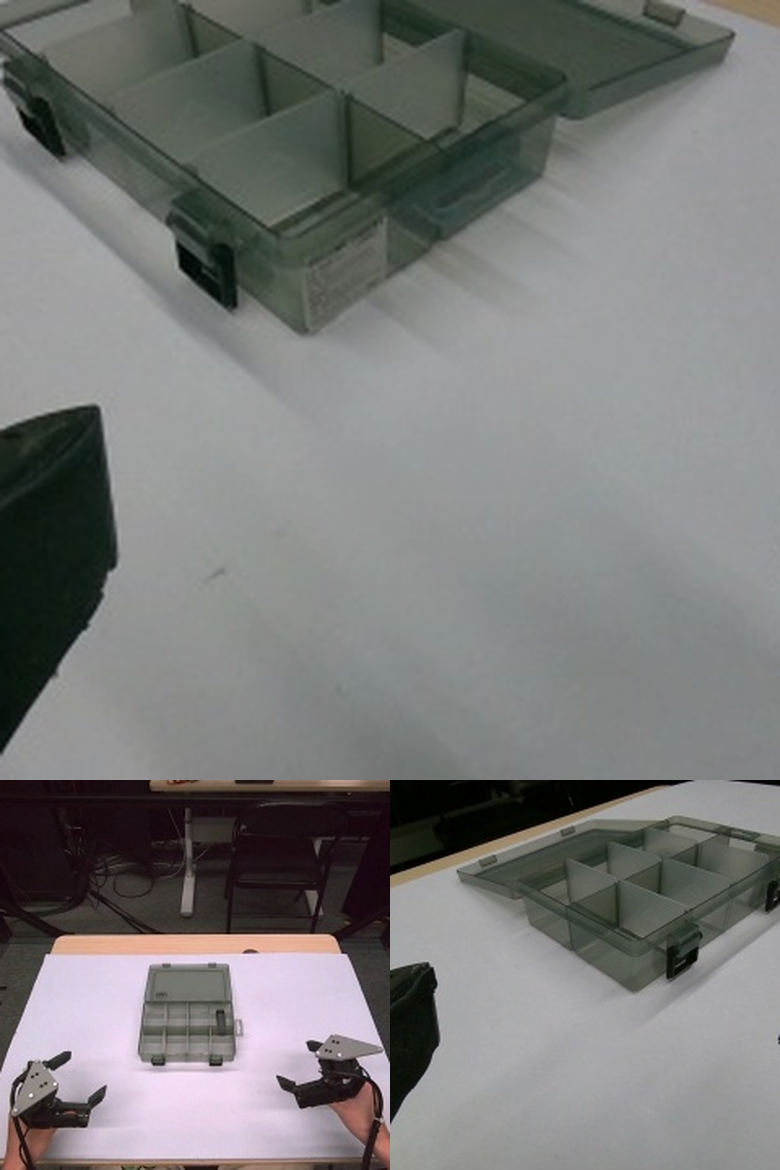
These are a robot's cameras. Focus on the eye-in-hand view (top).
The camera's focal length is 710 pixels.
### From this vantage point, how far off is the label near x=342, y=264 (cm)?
21.5 centimeters

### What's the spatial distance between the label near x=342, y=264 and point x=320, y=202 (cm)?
5.9 centimeters

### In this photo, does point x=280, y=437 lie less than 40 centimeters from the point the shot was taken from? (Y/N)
Y

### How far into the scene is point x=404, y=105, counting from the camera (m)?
0.268 meters

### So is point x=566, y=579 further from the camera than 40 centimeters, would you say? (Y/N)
N

